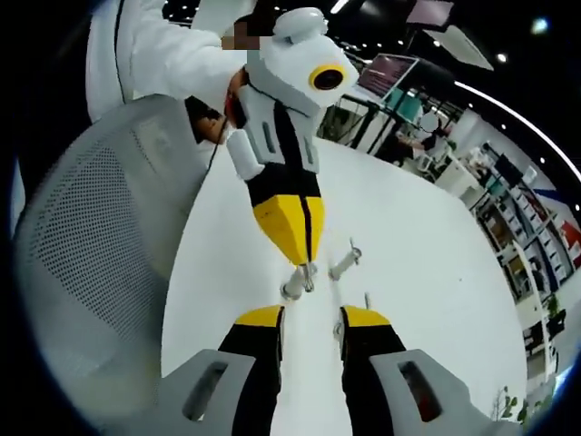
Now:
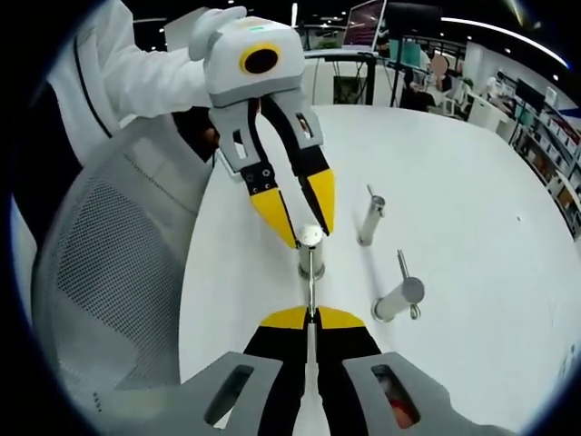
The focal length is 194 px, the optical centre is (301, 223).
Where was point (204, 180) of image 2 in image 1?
[199, 180]
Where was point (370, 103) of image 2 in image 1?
[356, 144]
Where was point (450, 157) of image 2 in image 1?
[415, 218]
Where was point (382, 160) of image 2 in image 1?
[358, 209]
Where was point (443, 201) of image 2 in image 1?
[400, 255]
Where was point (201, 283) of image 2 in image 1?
[187, 285]
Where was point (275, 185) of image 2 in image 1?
moved
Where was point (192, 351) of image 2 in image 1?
[173, 348]
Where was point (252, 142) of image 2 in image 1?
moved
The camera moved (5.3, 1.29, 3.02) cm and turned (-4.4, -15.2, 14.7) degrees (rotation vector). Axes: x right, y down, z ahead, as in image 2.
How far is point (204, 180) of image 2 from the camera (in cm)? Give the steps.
In image 1: (199, 180)
Lens distortion: too large to triangulate
Estimated depth ≈ 30.3 cm
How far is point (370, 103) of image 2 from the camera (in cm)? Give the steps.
In image 1: (356, 144)
Lens distortion: too large to triangulate
Estimated depth ≈ 70.6 cm
